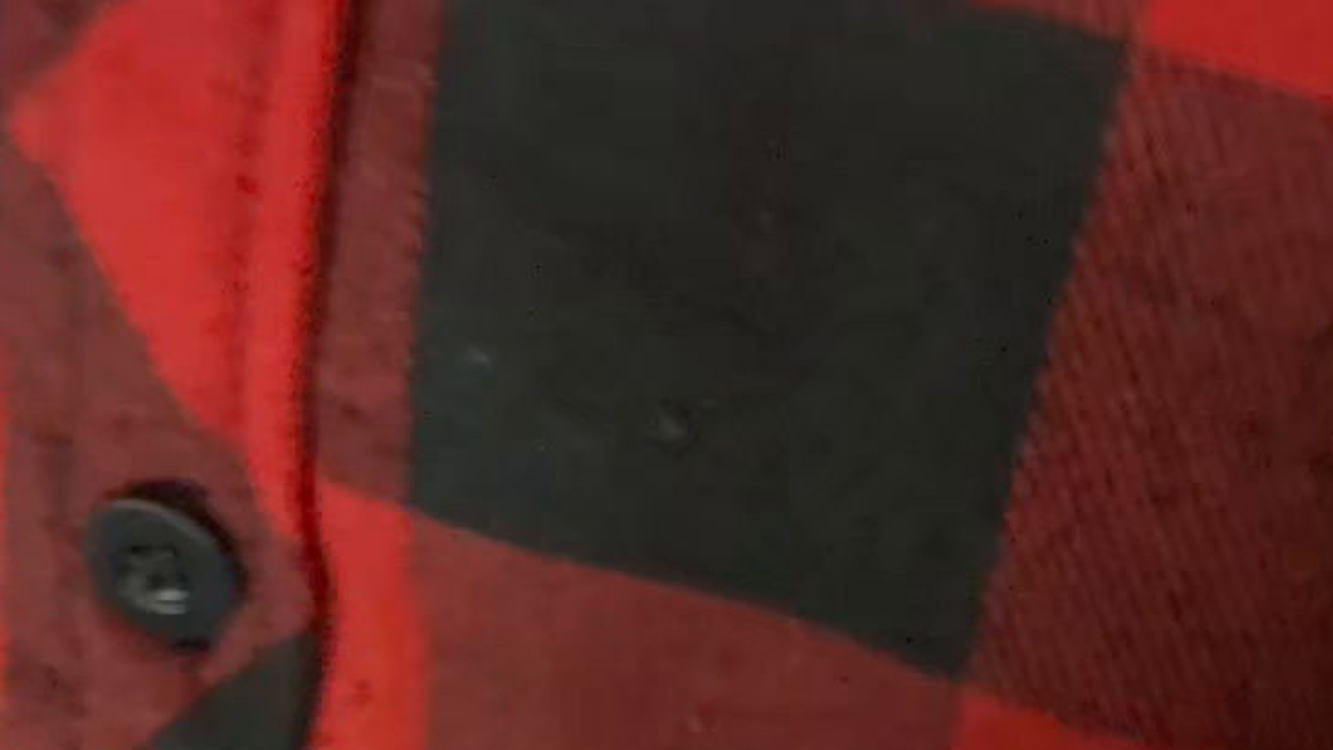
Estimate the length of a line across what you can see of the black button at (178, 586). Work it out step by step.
True span ≈ 1.3 cm
Endpoints: (110, 502), (219, 635)
Apparent span = sqrt((219 - 110)^2 + (635 - 502)^2) = 172 px
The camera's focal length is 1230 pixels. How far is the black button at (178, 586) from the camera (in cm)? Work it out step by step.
Depth = focal length * true span / apparent span = 1230 * 1.3 / 172 = 9.3 cm
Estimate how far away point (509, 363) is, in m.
0.09
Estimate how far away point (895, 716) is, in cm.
8.5
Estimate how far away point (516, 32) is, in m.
0.08
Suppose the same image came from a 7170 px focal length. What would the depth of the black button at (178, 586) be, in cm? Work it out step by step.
Depth = focal length * true span / apparent span = 7170 * 1.3 / 172 = 54.2 cm
